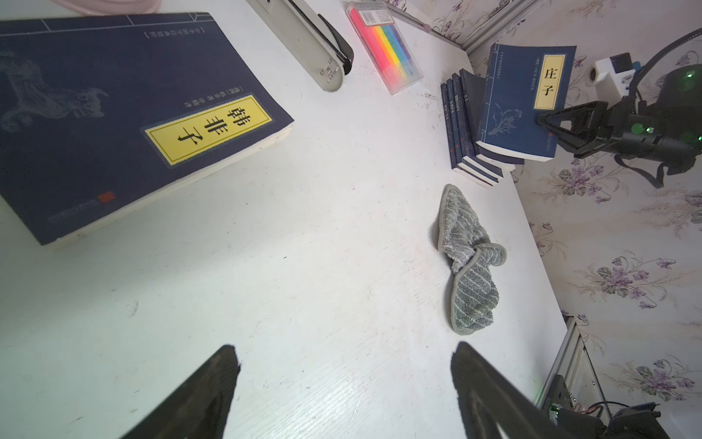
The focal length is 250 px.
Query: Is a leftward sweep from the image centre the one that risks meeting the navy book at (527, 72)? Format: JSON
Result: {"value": "no"}
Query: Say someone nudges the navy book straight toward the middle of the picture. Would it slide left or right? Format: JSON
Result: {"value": "left"}
